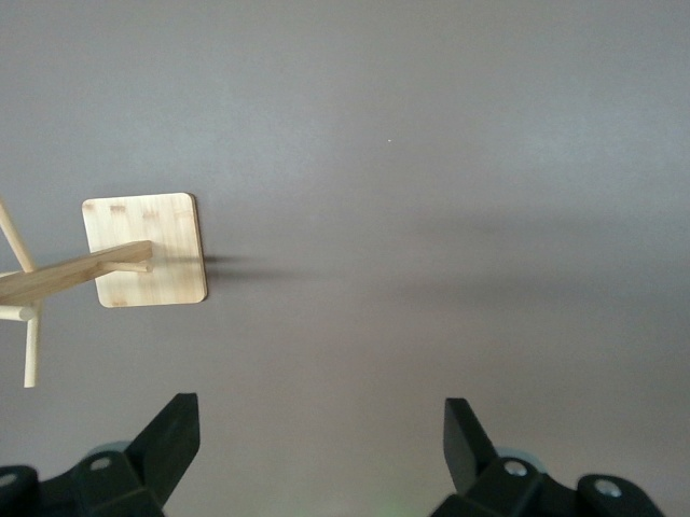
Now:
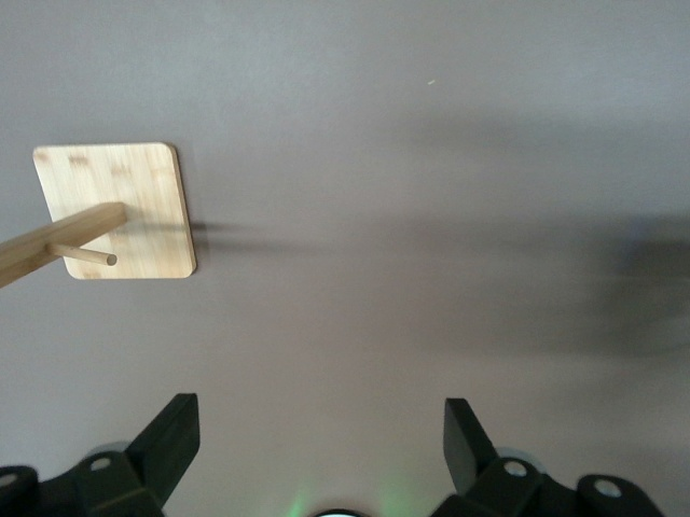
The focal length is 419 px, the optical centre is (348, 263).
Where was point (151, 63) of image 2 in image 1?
[179, 134]
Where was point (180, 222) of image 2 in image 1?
[196, 255]
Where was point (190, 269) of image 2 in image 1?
[202, 295]
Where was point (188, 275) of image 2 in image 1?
[200, 300]
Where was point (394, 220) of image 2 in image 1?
[368, 247]
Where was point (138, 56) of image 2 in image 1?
[169, 130]
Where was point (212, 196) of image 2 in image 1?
[222, 234]
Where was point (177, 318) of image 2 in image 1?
[189, 340]
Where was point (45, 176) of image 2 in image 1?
[90, 221]
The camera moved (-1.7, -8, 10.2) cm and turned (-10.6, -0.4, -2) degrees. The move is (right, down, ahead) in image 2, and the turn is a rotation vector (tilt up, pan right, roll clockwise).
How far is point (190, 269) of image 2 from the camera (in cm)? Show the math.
Match in image 1: (202, 295)
Lens distortion: small
With the camera's turn undone = (202, 295) rotated by (10.6, 0.4, 2) degrees = (205, 212)
Parallax in y = 212 - 269 = -57 px
Pixels from centre = 212 - 263 = -51 px
Depth = (focal length * move down - pixels from centre * move ahead) / parallax = (419 * (-8) - (-51) * 10.2) / (-57) = (-3352 - (-520.2)) / (-57) = -2831.8 / (-57) = 49.7 cm
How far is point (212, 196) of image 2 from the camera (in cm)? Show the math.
Match in image 1: (222, 234)
Lens distortion: small
With the camera's turn undone = (222, 234) rotated by (10.6, 0.4, 2) degrees = (224, 150)
Parallax in y = 150 - 196 = -46 px
Pixels from centre = 150 - 263 = -113 px
Depth = (focal length * move down - pixels from centre * move ahead) / parallax = (419 * (-8) - (-113) * 10.2) / (-46) = (-3352 - (-1152.6)) / (-46) = -2199.4 / (-46) = 47.8 cm
